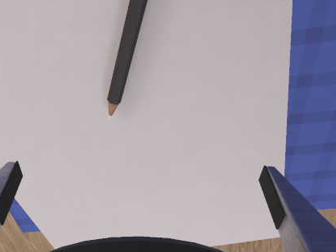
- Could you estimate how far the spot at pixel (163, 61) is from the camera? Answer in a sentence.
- The spot at pixel (163, 61) appears at a camera distance of 22.9 centimetres.
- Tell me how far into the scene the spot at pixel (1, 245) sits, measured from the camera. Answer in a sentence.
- Relative to the camera, the spot at pixel (1, 245) sits at a depth of 141.6 centimetres.
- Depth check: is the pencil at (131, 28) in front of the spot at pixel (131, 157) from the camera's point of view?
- yes
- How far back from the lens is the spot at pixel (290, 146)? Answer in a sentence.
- Looking through the camera, the spot at pixel (290, 146) is about 28.6 centimetres away.
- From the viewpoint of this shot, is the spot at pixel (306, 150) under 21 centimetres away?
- no
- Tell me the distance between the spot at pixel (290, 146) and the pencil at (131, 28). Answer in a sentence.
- Between the spot at pixel (290, 146) and the pencil at (131, 28), the distance is 17.4 centimetres.
